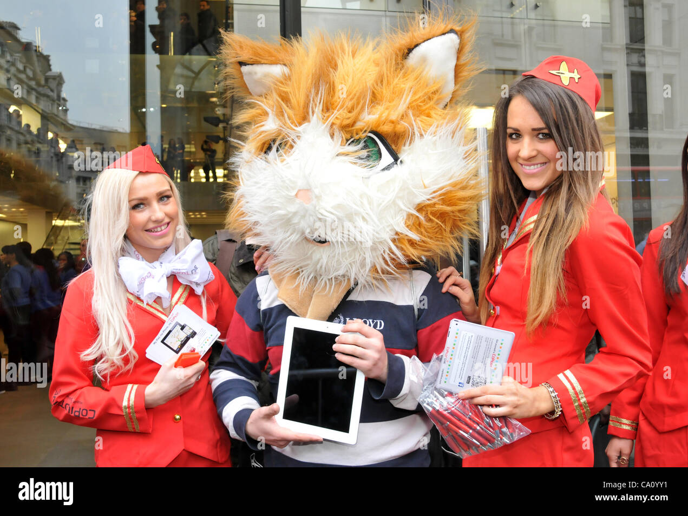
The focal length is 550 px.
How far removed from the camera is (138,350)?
6.53 ft

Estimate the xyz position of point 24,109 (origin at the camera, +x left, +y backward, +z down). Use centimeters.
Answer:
(211, -359, -98)

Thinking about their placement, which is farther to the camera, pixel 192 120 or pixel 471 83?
pixel 192 120

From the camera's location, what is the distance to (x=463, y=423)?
1622 mm

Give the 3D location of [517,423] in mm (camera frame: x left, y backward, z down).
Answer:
(-507, -1599, 485)

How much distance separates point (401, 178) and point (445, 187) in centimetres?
16

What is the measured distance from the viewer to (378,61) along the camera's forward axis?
1.88 m

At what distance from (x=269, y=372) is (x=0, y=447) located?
2.57 meters

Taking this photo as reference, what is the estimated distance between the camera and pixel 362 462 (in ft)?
5.80

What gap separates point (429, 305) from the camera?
1866mm

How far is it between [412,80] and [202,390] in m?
1.36

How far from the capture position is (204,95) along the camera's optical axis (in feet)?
13.0

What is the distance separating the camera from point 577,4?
424 centimetres

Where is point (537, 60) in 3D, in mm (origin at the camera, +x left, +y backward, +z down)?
(-1504, -4252, -1538)

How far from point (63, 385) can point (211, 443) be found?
566 millimetres

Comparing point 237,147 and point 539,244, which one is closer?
point 539,244

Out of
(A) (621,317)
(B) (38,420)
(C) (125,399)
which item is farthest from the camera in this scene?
(B) (38,420)

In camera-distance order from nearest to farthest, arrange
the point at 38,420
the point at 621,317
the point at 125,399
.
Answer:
the point at 621,317 → the point at 125,399 → the point at 38,420

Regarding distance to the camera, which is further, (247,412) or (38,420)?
(38,420)

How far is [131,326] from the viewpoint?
1.97 metres

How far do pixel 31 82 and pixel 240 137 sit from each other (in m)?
2.24

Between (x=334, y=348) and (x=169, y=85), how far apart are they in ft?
9.68

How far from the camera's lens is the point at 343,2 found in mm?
3641
